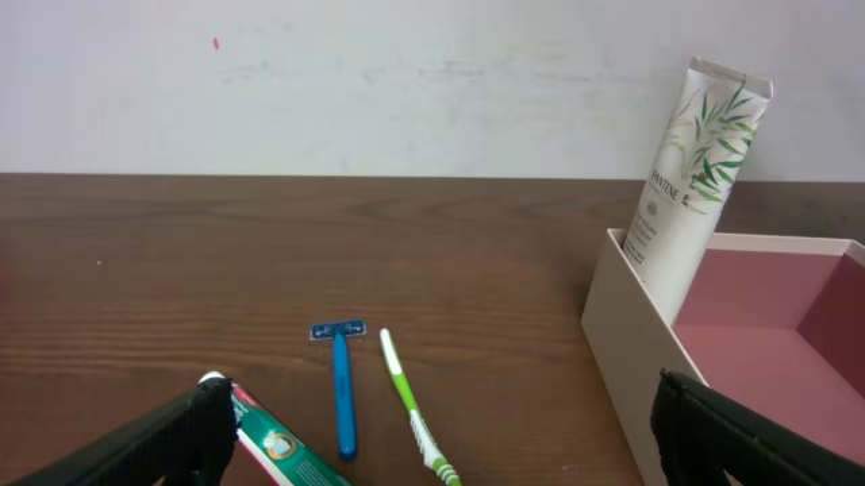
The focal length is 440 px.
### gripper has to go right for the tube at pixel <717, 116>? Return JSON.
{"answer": true}

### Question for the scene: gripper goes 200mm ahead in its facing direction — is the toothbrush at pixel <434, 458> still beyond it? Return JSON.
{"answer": false}

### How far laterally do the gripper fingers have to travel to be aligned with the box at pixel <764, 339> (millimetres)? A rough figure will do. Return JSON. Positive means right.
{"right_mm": 274}

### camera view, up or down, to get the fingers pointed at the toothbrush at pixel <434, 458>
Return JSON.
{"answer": "down"}

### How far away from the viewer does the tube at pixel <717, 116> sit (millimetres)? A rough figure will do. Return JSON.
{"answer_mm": 232}

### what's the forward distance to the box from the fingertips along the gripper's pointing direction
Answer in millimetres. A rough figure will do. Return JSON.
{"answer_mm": 220}

